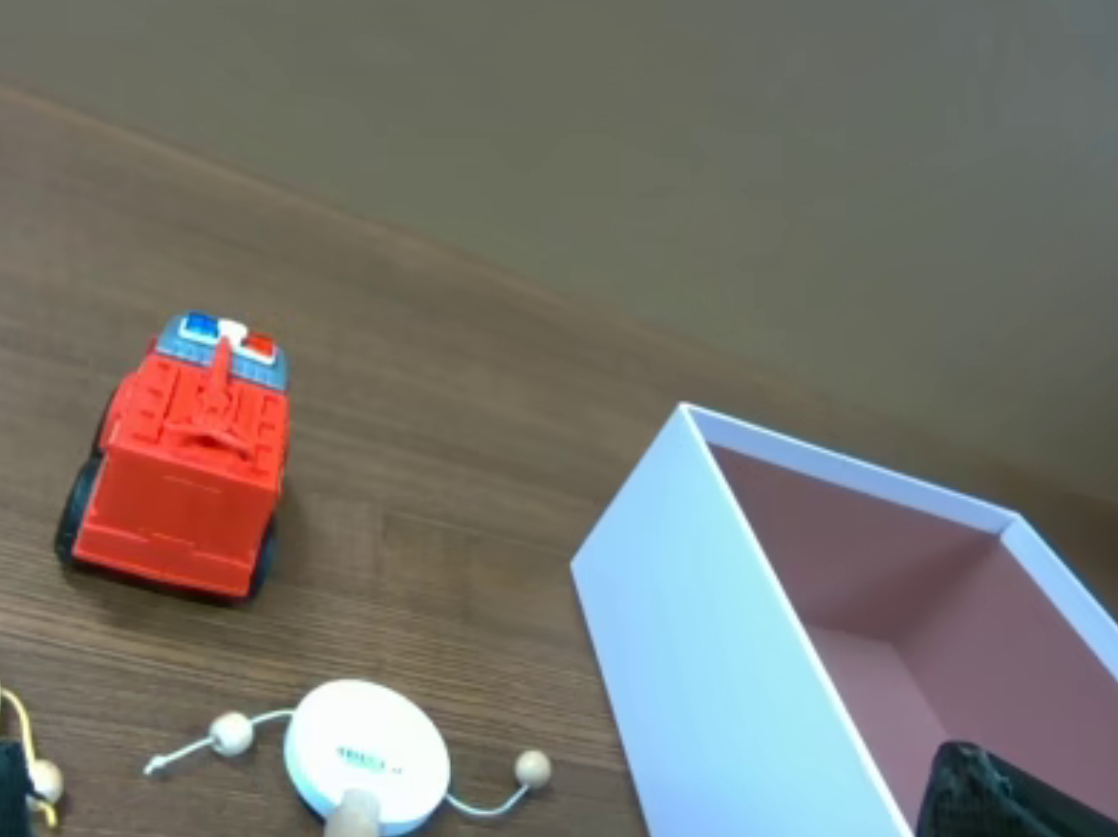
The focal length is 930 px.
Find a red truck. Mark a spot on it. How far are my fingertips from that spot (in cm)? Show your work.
Where the fingertips would meet: at (471, 789), depth ≈ 9.5 cm
Red truck: at (176, 488), depth ≈ 25.0 cm
Forward = object depth − fingertip depth = 25.0 − 9.5 = 15.5 cm
Right of the fingertips ≈ -8.1 cm
Down from the fingertips ≈ -2.6 cm
Distance = √(forward² + right² + down²) = √(15.5² + (-8.1)² + (-2.6)²) = 17.7 cm
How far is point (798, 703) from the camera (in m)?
0.257
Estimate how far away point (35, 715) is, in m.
0.247
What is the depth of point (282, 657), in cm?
29.8
